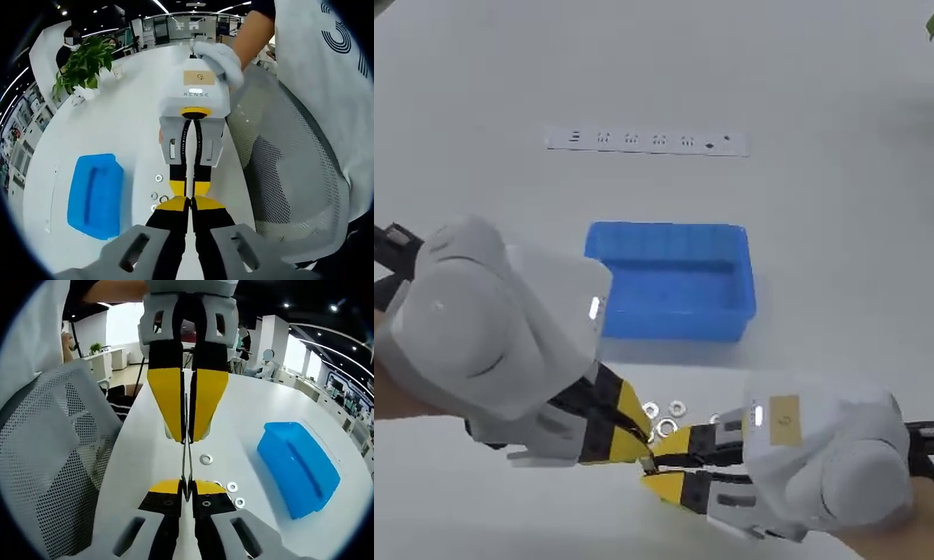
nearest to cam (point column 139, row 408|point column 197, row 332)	Point column 197, row 332.
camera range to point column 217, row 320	3 inches.
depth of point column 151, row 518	2 inches.
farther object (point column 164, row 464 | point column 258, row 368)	Point column 258, row 368.
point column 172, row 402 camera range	3 inches.
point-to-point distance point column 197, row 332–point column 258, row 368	96 inches.
